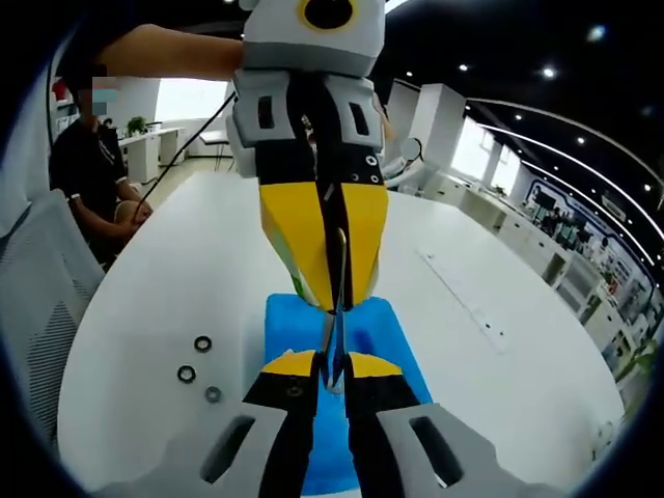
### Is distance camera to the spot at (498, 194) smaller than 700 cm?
Yes

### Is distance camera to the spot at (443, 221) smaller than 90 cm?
Yes

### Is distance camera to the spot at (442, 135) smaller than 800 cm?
Yes

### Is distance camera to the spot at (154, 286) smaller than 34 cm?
Yes

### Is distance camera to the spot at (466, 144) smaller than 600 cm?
Yes

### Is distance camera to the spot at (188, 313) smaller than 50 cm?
Yes

